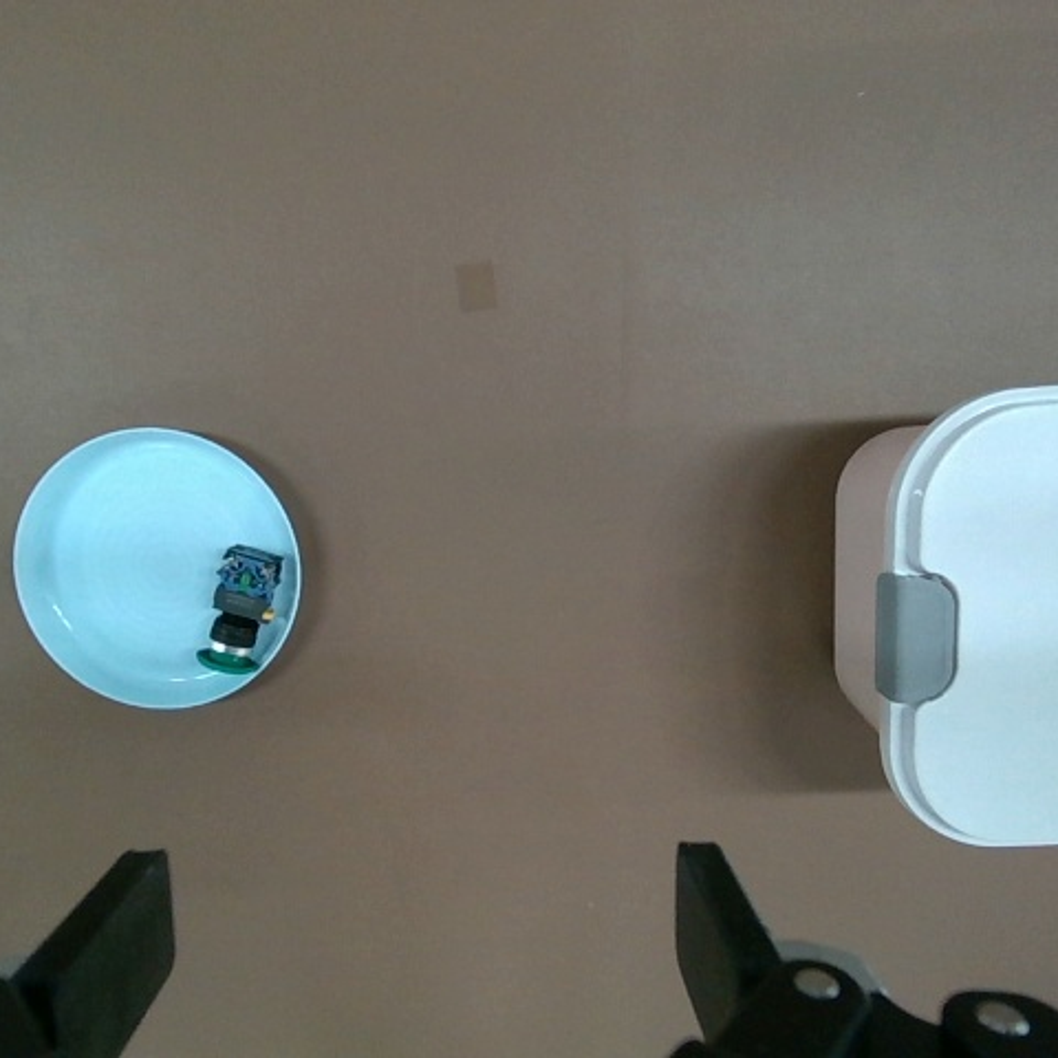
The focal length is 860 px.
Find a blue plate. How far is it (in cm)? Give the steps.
Pixel: (102, 574)
Endpoints: (14, 568), (300, 568)
Apparent size = 300 − 14 = 286 px
Actual size ≈ 18.5 cm
Depth = focal length × actual size / apparent size = 860 × 18.5 / 286 = 55.6 cm
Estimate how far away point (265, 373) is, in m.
0.548
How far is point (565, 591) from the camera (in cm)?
57.2
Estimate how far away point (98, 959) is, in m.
0.120
